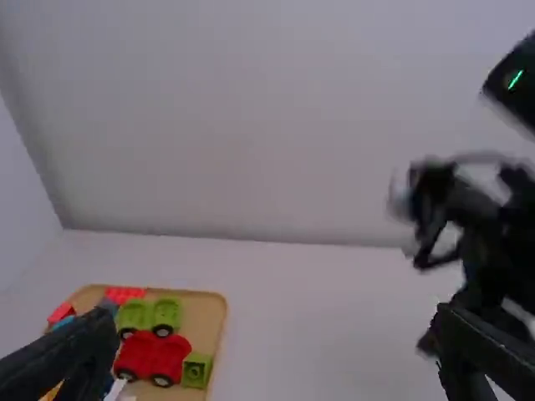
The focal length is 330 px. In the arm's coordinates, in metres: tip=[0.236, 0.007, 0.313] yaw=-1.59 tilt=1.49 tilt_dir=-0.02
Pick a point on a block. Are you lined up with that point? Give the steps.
Block: pixel (196, 365)
Going straight down, the gripper lands: below the picture
Offset right in the picture: about -0.104 m
Offset up in the picture: about 0.192 m
Picture right, in the arm's axes = (cos(yaw), sin(yaw)) = (cos(-1.59), sin(-1.59)) = (-0.019, -1.000)
Picture up, in the arm's axes = (-sin(yaw), cos(yaw)) = (1.000, -0.019)
Move = offset right * picture right + offset up * picture up = -0.104 * (-0.019, -1.000) + 0.192 * (1.000, -0.019) = (0.194, 0.100) m
Target = tip + move = (0.236, 0.007) + (0.194, 0.100) = (0.430, 0.107) m
Distance to move = sqrt(0.194^2 + 0.100^2) = 0.218 m
Lined up (within 0.02 m)? 0.218 >= 0.02, so no
